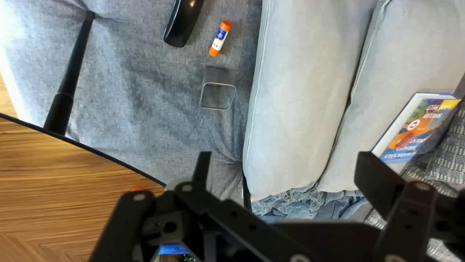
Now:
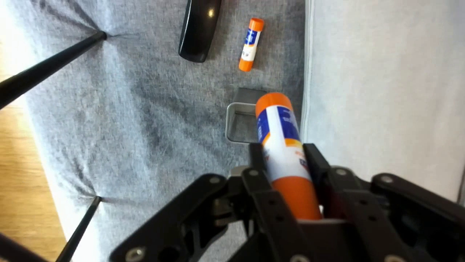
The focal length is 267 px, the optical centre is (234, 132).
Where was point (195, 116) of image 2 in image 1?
[172, 85]
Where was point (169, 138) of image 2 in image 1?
[150, 101]
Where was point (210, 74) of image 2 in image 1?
[186, 56]
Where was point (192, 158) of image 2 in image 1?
[168, 116]
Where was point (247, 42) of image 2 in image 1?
[218, 37]
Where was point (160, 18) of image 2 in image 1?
[149, 10]
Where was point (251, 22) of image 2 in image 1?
[222, 24]
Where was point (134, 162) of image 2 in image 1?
[119, 120]
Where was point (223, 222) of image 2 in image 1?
on the gripper
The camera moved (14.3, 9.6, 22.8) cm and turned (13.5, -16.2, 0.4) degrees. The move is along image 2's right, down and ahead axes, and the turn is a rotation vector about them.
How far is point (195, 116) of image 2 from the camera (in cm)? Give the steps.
Match in image 1: (172, 85)
Lens distortion: small
Without the rotation = (172, 85) rotated by (-13.5, 16.2, -0.4) degrees = (249, 149)
Shift in x = 249 - 195 = 54 px
Pixels from centre = 249 - 234 = 15 px
Depth = (focal length × move right - pixels from centre × move ahead) / shift = (267 × 14.3 - 15 × 22.8) / 54 = (3818.1 - 342) / 54 = 3476.1 / 54 = 64.4 cm
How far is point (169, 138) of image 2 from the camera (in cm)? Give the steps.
Match in image 1: (150, 101)
Lens distortion: small
Without the rotation = (150, 101) rotated by (-13.5, 16.2, -0.4) degrees = (228, 165)
Shift in x = 228 - 169 = 59 px
Pixels from centre = 228 - 234 = -6 px
Depth = (focal length × move right - pixels from centre × move ahead) / shift = (267 × 14.3 - (-6) × 22.8) / 59 = (3818.1 - (-136.8)) / 59 = 3954.9 / 59 = 67.0 cm
